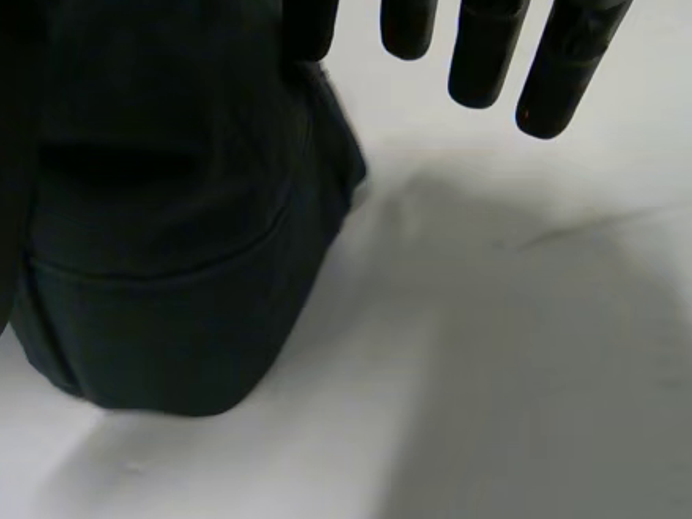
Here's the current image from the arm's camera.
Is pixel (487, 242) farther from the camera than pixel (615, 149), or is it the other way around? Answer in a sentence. That's pixel (615, 149).
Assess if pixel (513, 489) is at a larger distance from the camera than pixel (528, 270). No.
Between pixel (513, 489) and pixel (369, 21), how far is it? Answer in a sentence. It comes to 344 mm.
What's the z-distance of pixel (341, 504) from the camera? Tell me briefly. About 118 mm.
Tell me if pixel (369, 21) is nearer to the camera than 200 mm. No.
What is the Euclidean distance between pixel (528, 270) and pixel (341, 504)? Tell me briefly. About 86 mm apart.
